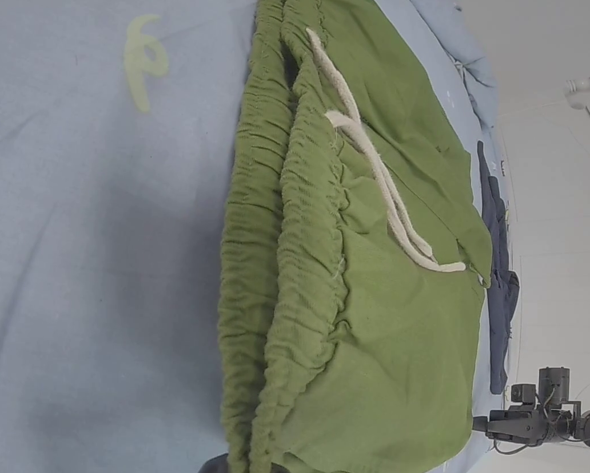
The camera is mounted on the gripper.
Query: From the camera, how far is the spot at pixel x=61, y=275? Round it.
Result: Roughly 7 centimeters.
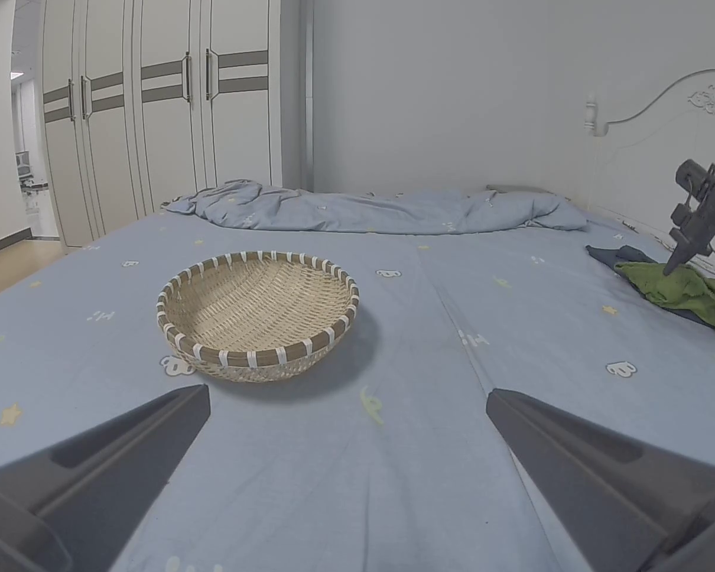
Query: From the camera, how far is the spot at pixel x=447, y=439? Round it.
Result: Roughly 29 centimeters.
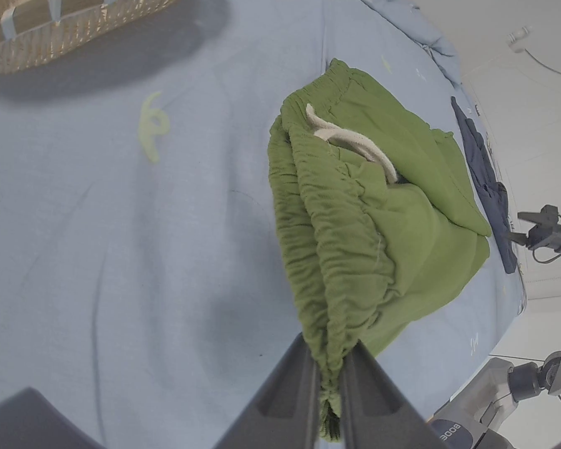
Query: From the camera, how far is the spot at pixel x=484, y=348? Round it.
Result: Roughly 27 centimeters.
